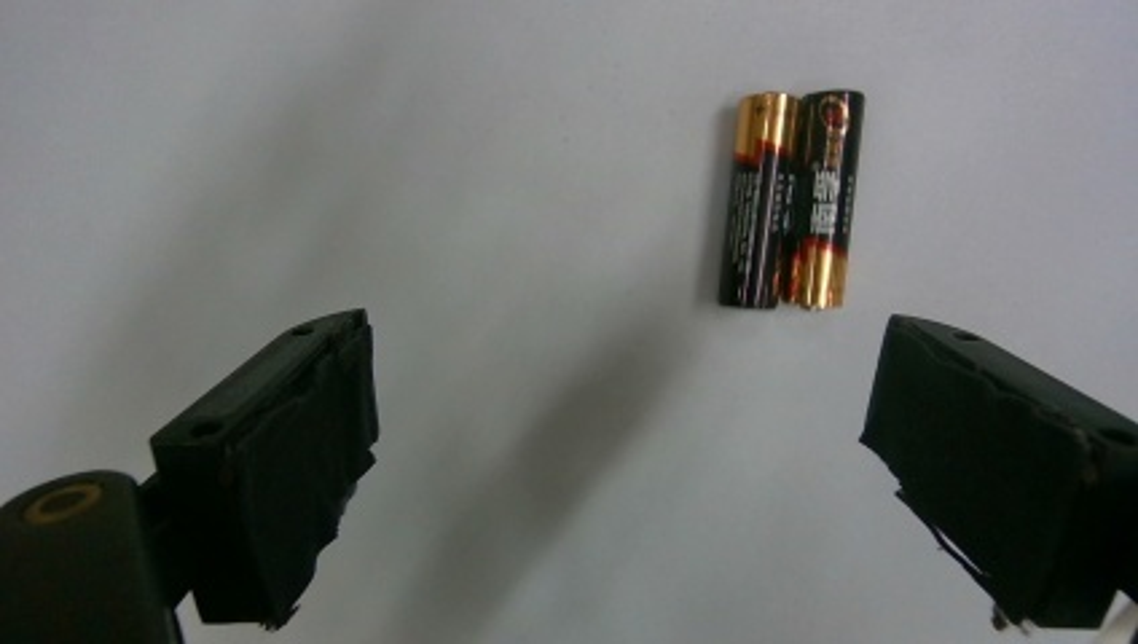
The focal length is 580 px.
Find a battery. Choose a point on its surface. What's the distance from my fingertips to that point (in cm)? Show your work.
Where the fingertips would meet: pixel (618, 361), depth ≈ 11.4 cm
Battery: pixel (768, 111), depth ≈ 13.2 cm
Forward = object depth - fingertip depth = 13.2 - 11.4 = 1.8 cm
Right of the fingertips ≈ 3.6 cm
Down from the fingertips ≈ -5.6 cm
Distance = √(forward² + right² + down²) = √(1.8² + 3.6² + (-5.6)²) = 6.9 cm
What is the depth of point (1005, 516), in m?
0.069
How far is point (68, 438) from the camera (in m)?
0.154
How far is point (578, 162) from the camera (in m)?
0.143
